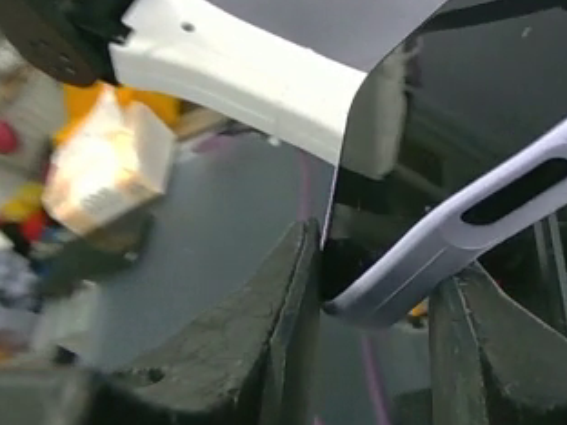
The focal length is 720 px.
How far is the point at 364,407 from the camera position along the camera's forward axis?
1.755 ft

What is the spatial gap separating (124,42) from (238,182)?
344mm

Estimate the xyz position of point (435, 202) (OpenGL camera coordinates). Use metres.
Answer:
(0.023, 0.001, -0.107)

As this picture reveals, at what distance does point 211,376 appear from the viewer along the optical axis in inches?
3.09

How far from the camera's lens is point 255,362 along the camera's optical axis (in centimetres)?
8.3

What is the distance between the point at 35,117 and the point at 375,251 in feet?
8.97

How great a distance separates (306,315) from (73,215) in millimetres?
798

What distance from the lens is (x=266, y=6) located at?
2.414 ft

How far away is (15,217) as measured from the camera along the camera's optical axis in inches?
105.88

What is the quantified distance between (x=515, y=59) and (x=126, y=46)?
14.71 inches

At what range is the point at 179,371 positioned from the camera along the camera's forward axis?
8.0cm

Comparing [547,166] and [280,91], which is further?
[280,91]

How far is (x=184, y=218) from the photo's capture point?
80.5 centimetres

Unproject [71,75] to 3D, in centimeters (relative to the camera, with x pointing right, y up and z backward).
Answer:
(-13.5, 8.9, -48.1)

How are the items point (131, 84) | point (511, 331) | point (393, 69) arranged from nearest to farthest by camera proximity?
point (511, 331)
point (393, 69)
point (131, 84)

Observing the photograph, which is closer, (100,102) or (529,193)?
(529,193)

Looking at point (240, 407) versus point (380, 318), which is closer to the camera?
point (240, 407)

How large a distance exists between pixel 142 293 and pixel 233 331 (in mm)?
698

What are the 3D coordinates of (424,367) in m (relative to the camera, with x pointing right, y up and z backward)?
(0.103, -0.113, -0.522)

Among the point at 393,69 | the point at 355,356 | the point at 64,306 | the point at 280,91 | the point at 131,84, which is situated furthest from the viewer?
the point at 64,306

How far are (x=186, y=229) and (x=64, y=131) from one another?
242mm

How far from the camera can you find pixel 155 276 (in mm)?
777

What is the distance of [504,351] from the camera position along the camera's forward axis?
0.08 meters
